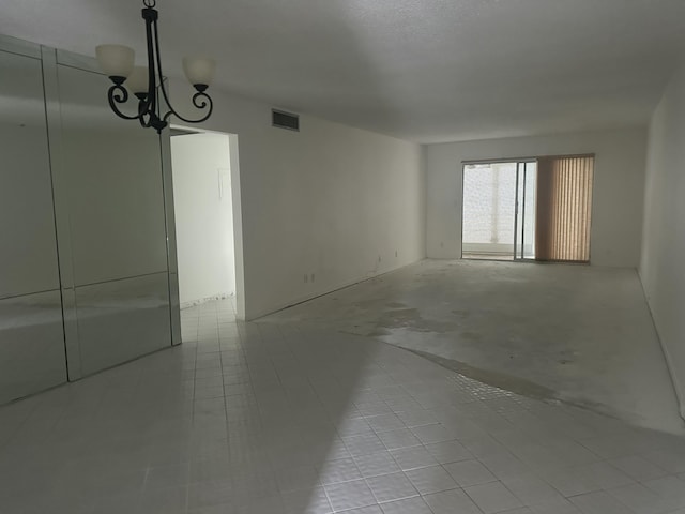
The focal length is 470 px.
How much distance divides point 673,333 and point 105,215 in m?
4.50

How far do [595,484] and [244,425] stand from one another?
185cm

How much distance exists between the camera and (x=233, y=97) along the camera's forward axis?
4980mm

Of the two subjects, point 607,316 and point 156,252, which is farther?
point 607,316

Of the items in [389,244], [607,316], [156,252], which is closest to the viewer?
[156,252]

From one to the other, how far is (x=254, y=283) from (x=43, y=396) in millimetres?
2506

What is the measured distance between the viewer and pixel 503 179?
1157 centimetres

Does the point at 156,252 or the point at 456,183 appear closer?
the point at 156,252

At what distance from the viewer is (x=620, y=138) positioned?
27.7 feet

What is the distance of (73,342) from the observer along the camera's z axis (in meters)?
3.56

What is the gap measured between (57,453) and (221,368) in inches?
54.5

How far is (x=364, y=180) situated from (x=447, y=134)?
77.6 inches

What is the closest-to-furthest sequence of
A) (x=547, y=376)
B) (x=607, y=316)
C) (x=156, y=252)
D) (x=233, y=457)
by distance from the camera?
(x=233, y=457) → (x=547, y=376) → (x=156, y=252) → (x=607, y=316)

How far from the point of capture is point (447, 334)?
4.63 metres

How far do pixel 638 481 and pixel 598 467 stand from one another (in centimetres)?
17

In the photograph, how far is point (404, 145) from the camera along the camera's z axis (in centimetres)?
920

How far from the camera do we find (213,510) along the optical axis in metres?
2.02

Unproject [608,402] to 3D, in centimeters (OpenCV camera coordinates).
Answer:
(173, 94, 306)

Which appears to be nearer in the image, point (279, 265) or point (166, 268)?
point (166, 268)

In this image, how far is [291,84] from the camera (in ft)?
14.9

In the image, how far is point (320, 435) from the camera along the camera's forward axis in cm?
265

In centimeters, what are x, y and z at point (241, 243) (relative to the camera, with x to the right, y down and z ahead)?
(-112, -15, 521)

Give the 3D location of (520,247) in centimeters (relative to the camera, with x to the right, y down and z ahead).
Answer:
(405, -21, 1070)
